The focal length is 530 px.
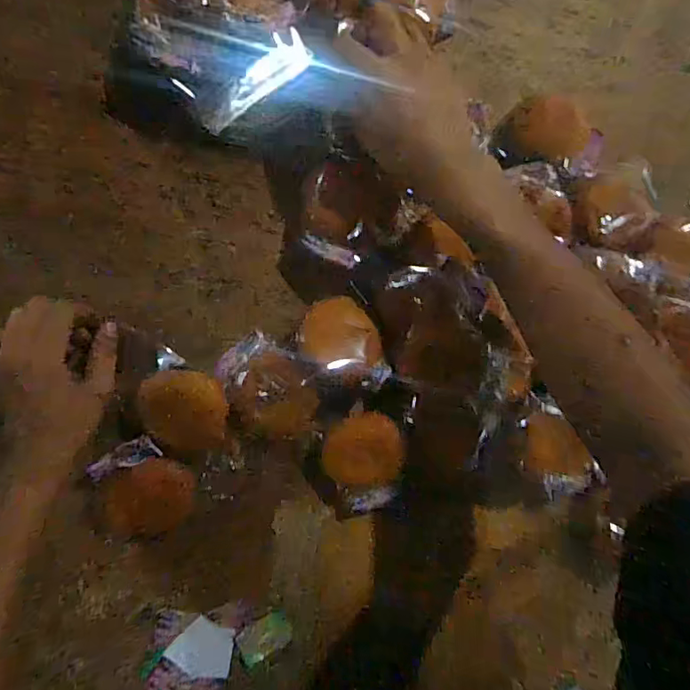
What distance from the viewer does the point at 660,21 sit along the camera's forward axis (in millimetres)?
494

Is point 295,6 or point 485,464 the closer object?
point 295,6

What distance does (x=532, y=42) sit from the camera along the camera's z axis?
49.8cm

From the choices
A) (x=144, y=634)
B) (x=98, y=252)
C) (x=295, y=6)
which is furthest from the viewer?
(x=144, y=634)

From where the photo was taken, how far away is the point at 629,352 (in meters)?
0.491

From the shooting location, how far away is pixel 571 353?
49.7 centimetres

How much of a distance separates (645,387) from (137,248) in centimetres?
48.0

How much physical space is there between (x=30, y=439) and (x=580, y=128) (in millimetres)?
563

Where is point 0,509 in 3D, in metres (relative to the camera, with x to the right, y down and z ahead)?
(-0.285, 0.135, 0.435)

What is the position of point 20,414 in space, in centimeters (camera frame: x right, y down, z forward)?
(-26.9, 5.8, 43.7)

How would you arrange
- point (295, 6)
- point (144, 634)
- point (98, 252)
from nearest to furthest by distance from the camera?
point (295, 6)
point (98, 252)
point (144, 634)

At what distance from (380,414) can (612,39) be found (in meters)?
0.415

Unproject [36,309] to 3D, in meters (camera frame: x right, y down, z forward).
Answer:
(-0.257, -0.029, 0.438)

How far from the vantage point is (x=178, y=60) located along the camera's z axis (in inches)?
16.18

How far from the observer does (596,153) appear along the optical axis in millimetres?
498

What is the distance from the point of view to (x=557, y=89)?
498mm

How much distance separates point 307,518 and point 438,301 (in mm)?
250

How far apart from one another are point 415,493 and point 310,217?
28.4 cm

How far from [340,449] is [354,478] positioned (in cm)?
3.3

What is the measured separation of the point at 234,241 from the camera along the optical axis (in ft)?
1.578

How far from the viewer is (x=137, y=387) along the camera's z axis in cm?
47.0

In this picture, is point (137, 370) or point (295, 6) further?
point (137, 370)

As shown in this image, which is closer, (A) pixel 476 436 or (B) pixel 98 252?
(B) pixel 98 252
